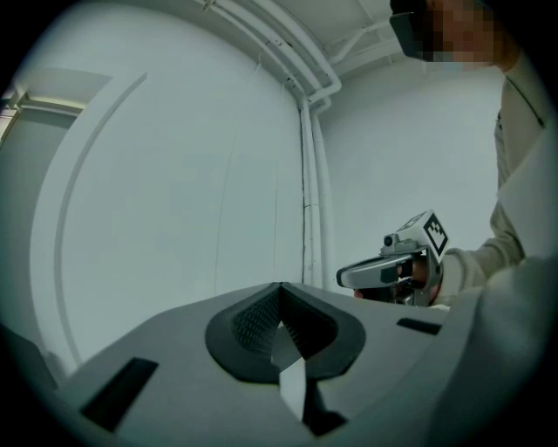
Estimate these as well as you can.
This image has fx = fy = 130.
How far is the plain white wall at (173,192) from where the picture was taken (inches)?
Approximately 13 inches
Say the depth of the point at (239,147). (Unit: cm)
Approximately 52 centimeters
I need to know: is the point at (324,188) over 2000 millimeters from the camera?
No
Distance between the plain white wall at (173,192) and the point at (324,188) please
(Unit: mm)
Approximately 976 millimeters
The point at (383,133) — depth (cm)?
Approximately 85 centimeters
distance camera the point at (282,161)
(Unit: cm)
Approximately 75 centimeters
